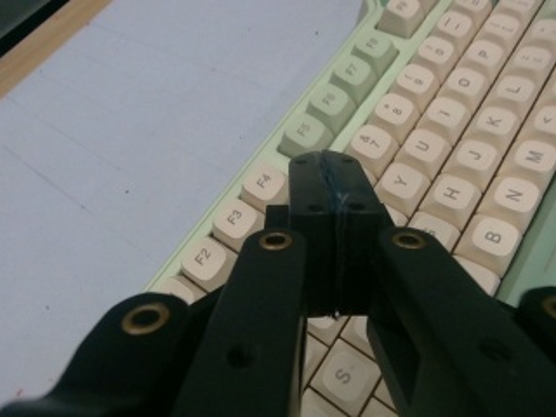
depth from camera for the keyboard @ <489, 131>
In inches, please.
5.7 in.
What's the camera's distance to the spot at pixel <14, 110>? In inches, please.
11.6 in.
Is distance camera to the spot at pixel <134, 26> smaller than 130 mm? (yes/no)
No.
